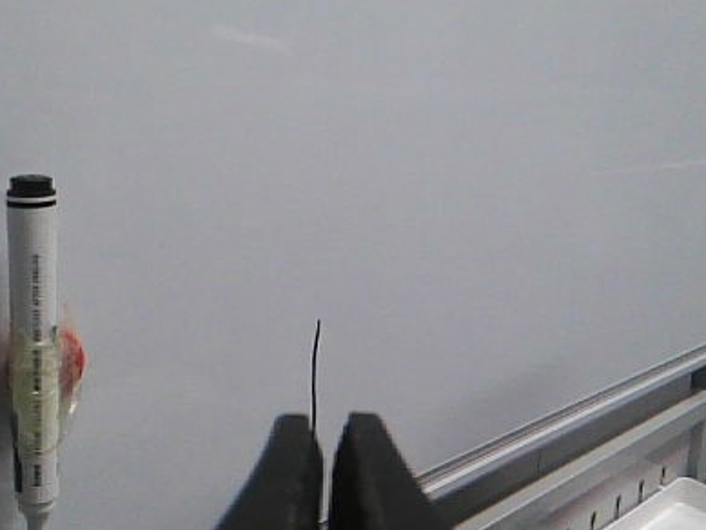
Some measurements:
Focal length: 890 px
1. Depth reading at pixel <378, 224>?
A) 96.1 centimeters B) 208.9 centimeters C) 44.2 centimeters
C) 44.2 centimeters
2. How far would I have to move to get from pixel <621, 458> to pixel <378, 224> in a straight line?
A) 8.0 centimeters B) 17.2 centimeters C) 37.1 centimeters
C) 37.1 centimeters
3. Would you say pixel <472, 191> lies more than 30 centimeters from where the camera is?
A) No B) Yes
B) Yes
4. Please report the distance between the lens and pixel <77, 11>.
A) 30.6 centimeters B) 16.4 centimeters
A) 30.6 centimeters
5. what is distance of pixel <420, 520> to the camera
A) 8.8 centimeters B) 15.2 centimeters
A) 8.8 centimeters
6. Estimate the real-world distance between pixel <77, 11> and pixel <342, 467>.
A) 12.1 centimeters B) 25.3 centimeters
B) 25.3 centimeters
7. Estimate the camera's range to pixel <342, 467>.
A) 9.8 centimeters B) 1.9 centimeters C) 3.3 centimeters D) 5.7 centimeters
A) 9.8 centimeters
